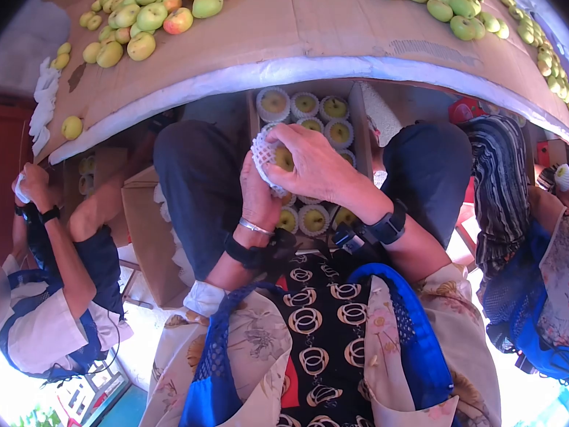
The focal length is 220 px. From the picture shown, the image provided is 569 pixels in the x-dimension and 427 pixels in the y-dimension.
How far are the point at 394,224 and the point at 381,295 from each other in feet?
0.271

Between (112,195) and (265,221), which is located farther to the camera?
(112,195)

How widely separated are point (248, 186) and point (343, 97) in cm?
42.9

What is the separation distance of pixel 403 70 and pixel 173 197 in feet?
1.391

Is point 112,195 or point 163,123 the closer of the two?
point 112,195

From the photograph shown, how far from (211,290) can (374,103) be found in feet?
2.489

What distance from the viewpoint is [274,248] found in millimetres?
326

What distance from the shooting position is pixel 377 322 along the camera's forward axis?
19.4 cm

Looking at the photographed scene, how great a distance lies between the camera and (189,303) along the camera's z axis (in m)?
0.284

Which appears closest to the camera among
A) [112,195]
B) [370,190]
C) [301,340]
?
[301,340]

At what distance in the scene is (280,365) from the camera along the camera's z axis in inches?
6.83

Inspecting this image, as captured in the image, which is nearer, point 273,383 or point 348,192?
point 273,383

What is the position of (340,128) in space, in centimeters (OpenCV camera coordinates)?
(14.4, -22.1, 54.2)

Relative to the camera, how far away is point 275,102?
49.4 cm

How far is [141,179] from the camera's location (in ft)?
1.901

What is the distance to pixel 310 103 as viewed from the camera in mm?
535

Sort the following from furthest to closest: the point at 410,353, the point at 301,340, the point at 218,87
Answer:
the point at 218,87 > the point at 301,340 > the point at 410,353

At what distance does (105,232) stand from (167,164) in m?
0.427

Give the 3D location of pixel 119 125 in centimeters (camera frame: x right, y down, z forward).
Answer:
(-35.3, -19.5, 35.7)

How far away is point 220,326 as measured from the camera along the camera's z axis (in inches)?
7.64

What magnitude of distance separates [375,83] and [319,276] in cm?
74.1

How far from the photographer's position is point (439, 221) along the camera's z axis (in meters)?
0.264

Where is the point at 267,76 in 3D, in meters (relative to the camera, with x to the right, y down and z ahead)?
(-0.029, -0.227, 0.320)
